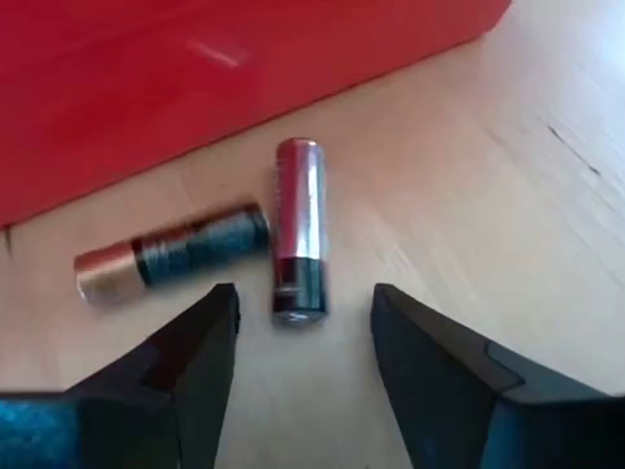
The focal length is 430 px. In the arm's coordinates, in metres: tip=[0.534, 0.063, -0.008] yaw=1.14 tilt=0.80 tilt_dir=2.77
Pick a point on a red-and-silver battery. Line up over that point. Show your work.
Red-and-silver battery: pixel (297, 228)
Going straight down, the gripper lands at: (308, 305)
Offset right in the picture ≈ -0.003 m
Offset up in the picture ≈ 0.015 m
Picture right, in the arm's axes = (cos(yaw), sin(yaw)) = (cos(1.14), sin(1.14)) = (0.418, 0.909)
Picture up, in the arm's axes = (-sin(yaw), cos(yaw)) = (-0.909, 0.418)
Move = offset right × picture right + offset up × picture up = -0.003 × (0.418, 0.909) + 0.015 × (-0.909, 0.418) = (-0.015, 0.004) m
New position = tip + move = (0.534, 0.063) + (-0.015, 0.004) = (0.519, 0.067) m
Length of the move = √((-0.015)² + 0.004²) = 0.016 m
Lined up before moving (within 0.02 m)? 0.016 < 0.02, so yes
